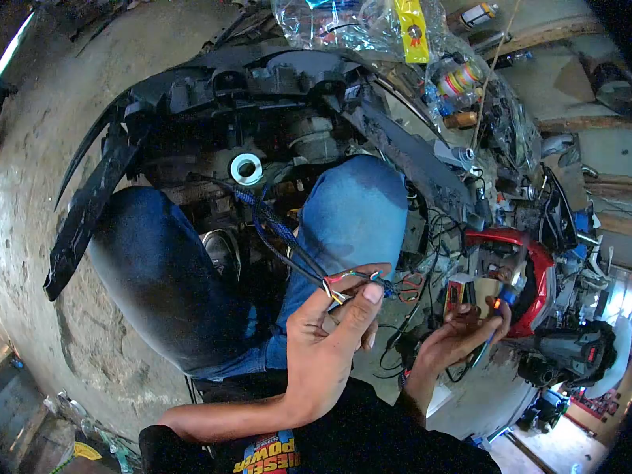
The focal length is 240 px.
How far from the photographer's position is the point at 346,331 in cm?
17.8

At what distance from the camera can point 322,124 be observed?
0.659ft

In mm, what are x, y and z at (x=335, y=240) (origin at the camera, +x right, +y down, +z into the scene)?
(20, 3, 245)

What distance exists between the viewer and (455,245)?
30.26 inches

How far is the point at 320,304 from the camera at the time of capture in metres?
0.20

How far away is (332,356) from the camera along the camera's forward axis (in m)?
0.17

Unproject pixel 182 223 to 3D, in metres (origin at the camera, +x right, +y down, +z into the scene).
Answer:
(-0.153, -0.016, 0.250)

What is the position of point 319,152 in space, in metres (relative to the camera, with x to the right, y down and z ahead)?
(0.004, -0.082, 0.226)

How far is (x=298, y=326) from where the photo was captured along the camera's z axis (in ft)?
0.64

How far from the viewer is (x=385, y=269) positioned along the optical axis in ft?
0.65

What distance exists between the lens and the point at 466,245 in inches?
30.71

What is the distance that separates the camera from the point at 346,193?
0.23 meters
